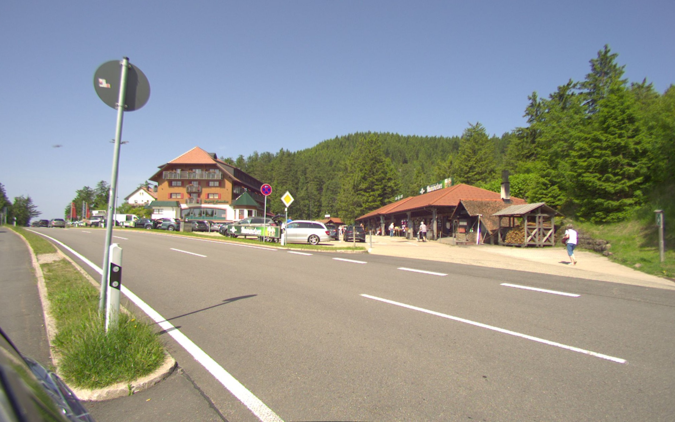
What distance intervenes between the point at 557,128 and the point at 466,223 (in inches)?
408

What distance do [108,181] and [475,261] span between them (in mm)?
13930

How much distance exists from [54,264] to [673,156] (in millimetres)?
30231

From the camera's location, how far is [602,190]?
20.5 metres

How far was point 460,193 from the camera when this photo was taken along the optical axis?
3540cm

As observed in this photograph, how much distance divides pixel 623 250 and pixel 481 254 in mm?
6267

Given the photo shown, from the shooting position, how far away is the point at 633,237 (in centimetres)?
1778

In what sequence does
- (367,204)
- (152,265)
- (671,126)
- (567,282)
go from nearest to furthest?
(567,282) → (152,265) → (671,126) → (367,204)

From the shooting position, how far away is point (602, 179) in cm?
2063

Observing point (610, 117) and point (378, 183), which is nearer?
point (610, 117)

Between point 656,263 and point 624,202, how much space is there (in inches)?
330

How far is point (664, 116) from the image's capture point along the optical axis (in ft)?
66.7

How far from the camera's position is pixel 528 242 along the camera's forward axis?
74.6 feet

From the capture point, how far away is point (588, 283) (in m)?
8.76

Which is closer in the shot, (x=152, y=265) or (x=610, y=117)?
(x=152, y=265)

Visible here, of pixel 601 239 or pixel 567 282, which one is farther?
pixel 601 239

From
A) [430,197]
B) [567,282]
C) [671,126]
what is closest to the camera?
[567,282]

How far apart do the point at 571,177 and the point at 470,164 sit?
48.3 metres

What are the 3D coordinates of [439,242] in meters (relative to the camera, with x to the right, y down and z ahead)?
(9.61, 2.84, 31.35)

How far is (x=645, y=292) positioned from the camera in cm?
780

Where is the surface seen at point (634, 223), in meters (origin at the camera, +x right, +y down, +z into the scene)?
(16.45, 0.70, 19.07)

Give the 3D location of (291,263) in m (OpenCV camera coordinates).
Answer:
(-1.33, 1.68, 11.39)

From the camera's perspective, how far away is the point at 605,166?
20.6 meters
